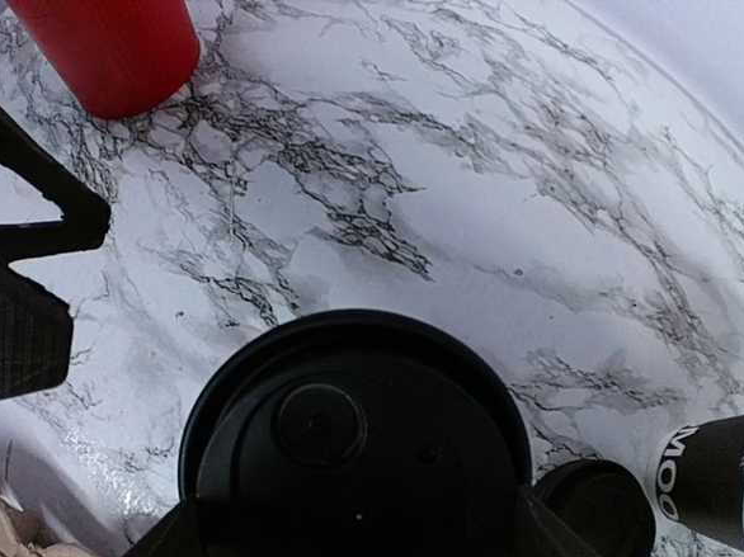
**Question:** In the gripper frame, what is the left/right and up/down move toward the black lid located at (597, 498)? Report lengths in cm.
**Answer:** The alignment correction needed for the black lid located at (597, 498) in the gripper's frame is 13.1 cm right and 9.3 cm down.

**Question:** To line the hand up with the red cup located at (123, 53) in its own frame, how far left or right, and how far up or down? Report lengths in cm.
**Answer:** In the end effector's frame, pointing the fingers straight at the red cup located at (123, 53) calls for a shift of 14.2 cm left and 13.1 cm up.

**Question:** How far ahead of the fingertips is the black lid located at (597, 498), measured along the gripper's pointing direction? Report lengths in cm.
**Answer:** Approximately 6.6 cm.

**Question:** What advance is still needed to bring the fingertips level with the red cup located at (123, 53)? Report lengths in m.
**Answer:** The red cup located at (123, 53) is 0.204 m ahead.

